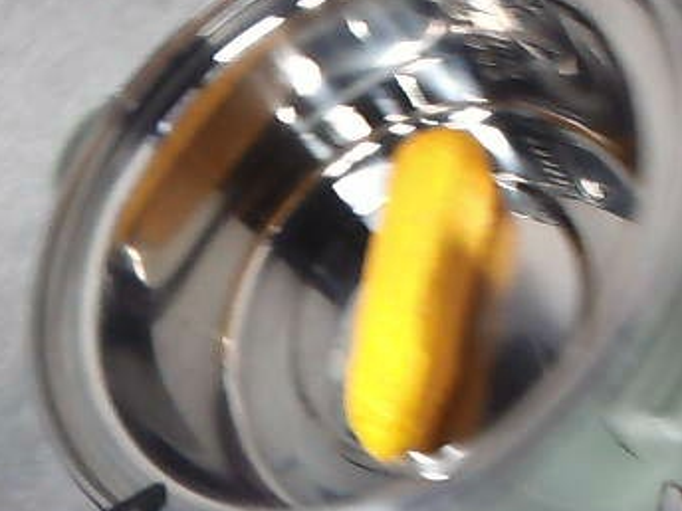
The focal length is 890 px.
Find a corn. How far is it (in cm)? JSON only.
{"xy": [433, 252], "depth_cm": 32.3}
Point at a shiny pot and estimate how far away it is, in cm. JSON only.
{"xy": [227, 183], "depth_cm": 37.7}
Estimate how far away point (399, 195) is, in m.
0.340
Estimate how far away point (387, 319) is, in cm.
31.5
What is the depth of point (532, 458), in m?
0.220
